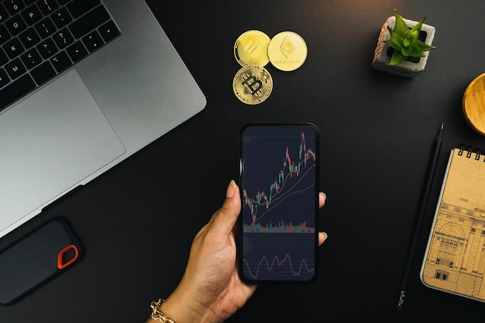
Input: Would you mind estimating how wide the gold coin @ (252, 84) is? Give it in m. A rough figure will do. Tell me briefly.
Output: Around 0.04 m across.
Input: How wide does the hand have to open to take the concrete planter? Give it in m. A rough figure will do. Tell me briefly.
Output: Probably around 0.06 m.
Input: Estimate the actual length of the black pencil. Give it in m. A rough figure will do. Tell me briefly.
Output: close to 0.19 m
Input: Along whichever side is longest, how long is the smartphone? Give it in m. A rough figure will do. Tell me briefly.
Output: Roughly 0.15 m at its longest.
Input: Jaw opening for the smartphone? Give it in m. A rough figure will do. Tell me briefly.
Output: About 0.07 m across.
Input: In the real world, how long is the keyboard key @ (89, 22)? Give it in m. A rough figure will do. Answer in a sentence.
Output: It measures roughly 0.04 m.
